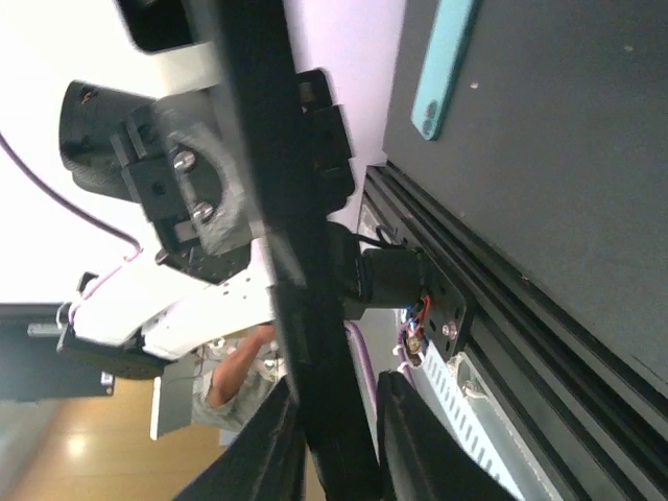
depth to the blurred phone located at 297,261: 6.6 centimeters
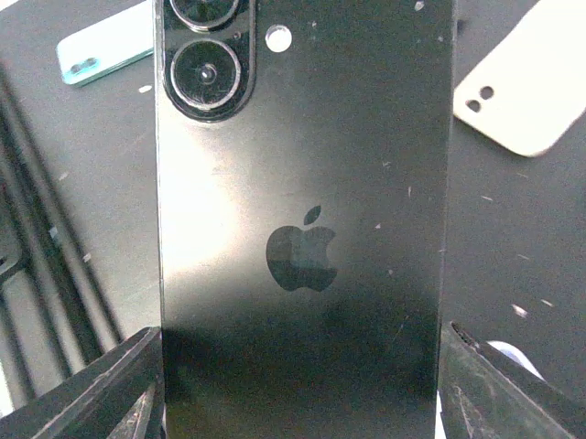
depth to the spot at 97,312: 27.6 centimeters
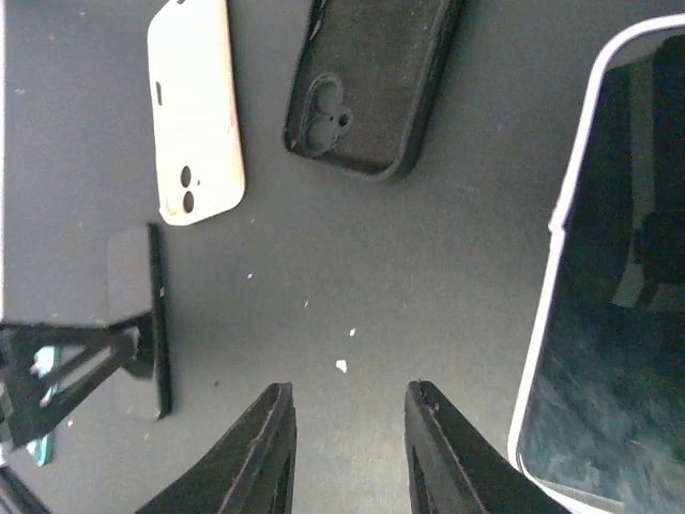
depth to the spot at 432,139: 17.4 centimeters
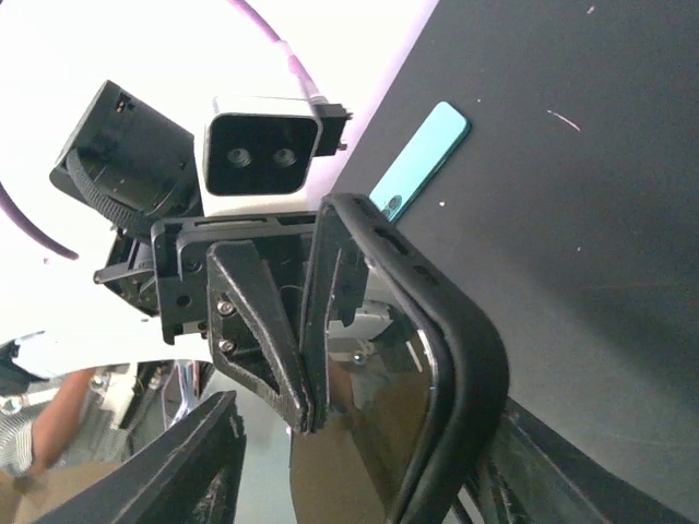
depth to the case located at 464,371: 6.8 centimeters
